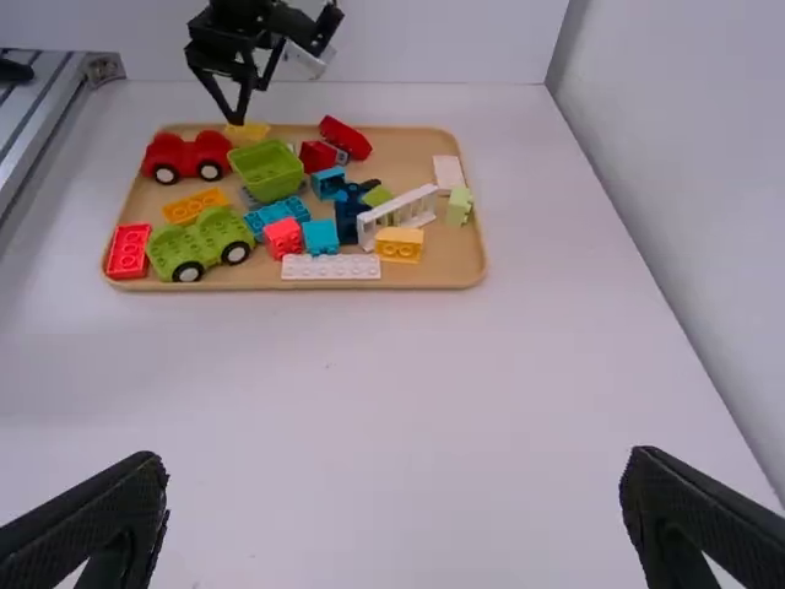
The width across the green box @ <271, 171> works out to 6.9 centimeters.
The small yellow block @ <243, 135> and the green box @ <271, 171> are 8.6 centimeters apart.
